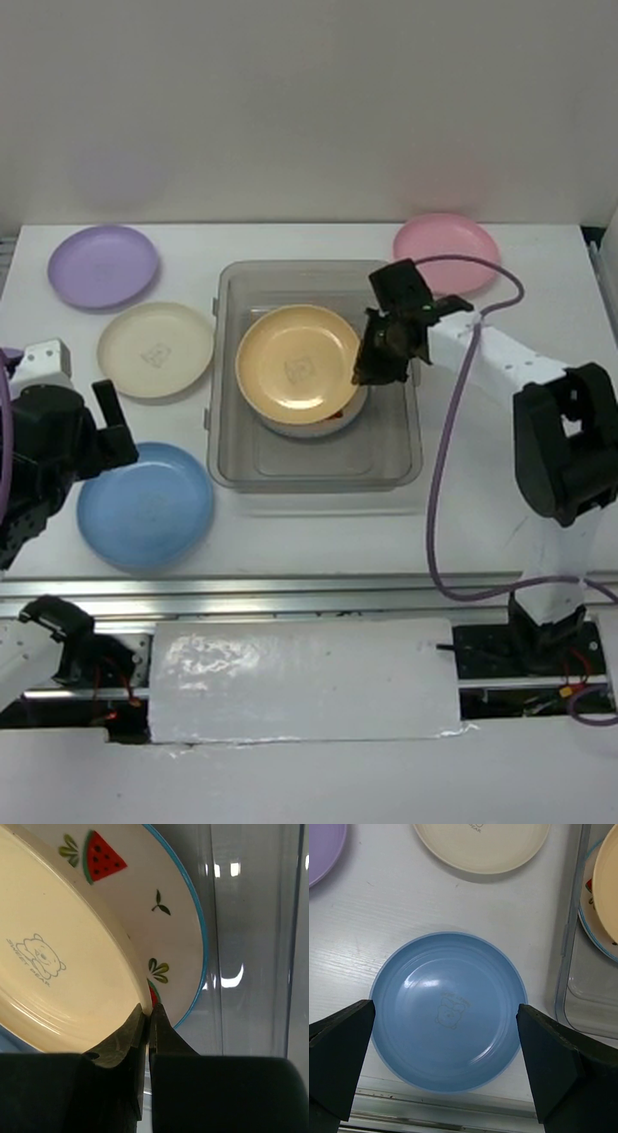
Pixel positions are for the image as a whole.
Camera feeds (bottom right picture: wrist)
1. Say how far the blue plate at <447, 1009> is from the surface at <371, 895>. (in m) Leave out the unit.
0.18
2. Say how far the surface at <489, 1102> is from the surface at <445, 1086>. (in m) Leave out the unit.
0.07
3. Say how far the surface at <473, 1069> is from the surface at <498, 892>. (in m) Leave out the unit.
0.24
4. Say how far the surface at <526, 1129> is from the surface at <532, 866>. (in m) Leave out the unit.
0.37
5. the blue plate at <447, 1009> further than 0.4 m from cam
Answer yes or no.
No.
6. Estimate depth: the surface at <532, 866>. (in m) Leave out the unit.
0.38
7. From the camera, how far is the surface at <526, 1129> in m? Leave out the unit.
0.36
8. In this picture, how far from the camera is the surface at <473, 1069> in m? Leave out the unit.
0.34
